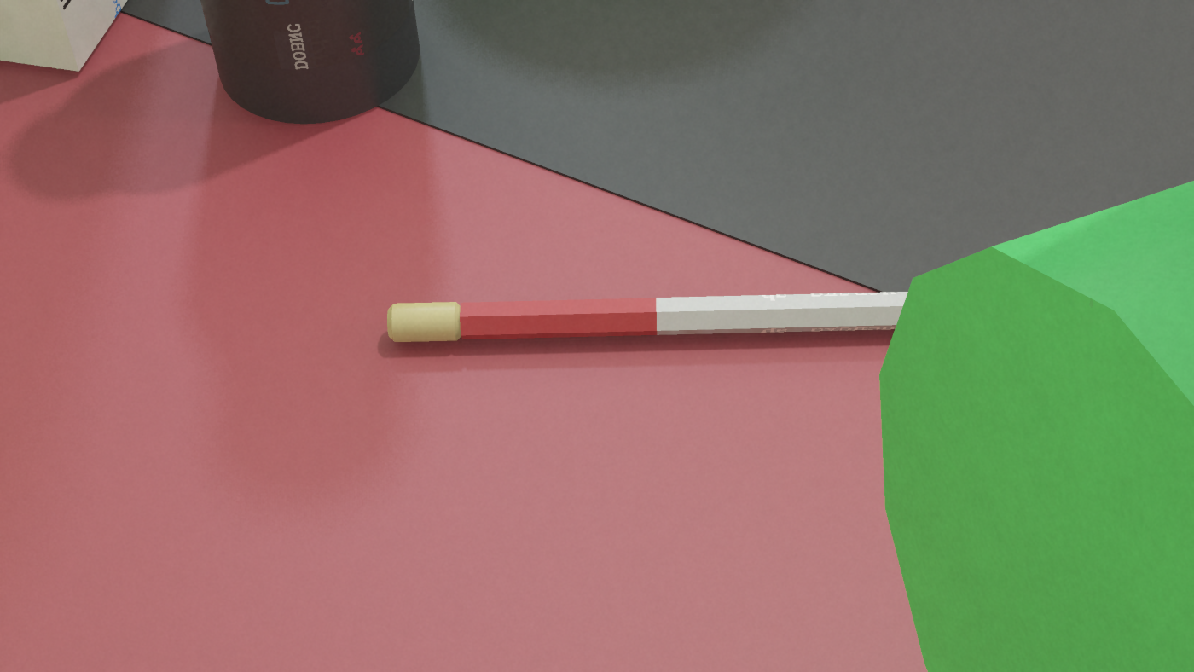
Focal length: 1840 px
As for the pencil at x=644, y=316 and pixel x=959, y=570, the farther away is the pencil at x=644, y=316.
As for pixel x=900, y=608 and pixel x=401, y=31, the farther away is pixel x=401, y=31.
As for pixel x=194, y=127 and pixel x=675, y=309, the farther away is pixel x=194, y=127.
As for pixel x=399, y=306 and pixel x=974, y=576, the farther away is pixel x=399, y=306.
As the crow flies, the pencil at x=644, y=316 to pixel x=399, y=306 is 0.05 meters.
